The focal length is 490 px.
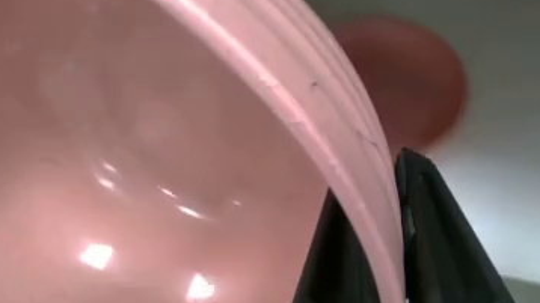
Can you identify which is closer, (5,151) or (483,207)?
(5,151)

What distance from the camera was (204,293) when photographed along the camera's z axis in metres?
0.163

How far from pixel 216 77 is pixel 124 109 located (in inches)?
1.33

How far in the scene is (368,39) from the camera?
1.275ft

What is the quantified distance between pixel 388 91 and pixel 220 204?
23.3 cm

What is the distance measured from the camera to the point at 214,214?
164mm

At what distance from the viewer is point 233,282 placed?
159mm

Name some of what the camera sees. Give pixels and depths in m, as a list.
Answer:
- glossy pink bowl (97, 207): 0.168 m

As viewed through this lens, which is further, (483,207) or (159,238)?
(483,207)

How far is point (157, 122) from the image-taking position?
15.5 cm

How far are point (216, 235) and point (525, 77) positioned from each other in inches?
11.12

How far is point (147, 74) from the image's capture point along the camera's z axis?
145 mm

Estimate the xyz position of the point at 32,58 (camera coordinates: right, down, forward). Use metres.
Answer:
(-0.063, -0.025, 0.145)

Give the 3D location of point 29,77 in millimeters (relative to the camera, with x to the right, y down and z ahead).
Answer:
(-65, -20, 148)

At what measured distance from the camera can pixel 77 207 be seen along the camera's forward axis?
0.546 feet

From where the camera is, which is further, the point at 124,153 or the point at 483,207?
the point at 483,207

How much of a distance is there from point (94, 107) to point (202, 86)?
36 millimetres

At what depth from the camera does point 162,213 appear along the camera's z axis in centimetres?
16.8
